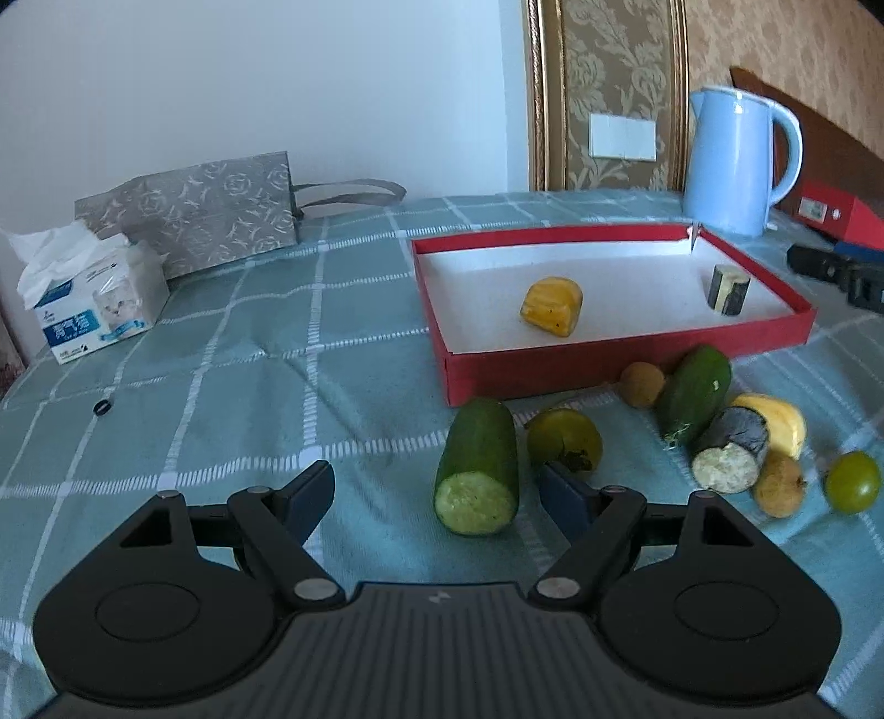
Is the shallow red-rimmed box lid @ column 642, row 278's pixel column index in the image higher than the tissue pack's?
Answer: yes
Would a stick that only spans the distance from the camera to the yellow fruit @ column 563, row 435 be long enough to touch the yellow chunk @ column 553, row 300 from the camera?
Answer: no
If a torch held at the camera lights two identical objects, which ends up lit more weakly, the yellow fruit @ column 563, row 435 or the yellow chunk?
Answer: the yellow chunk
After mirroring the image left-to-right, would the tissue pack sit to the left or right of the shallow red-rimmed box lid?
Answer: right
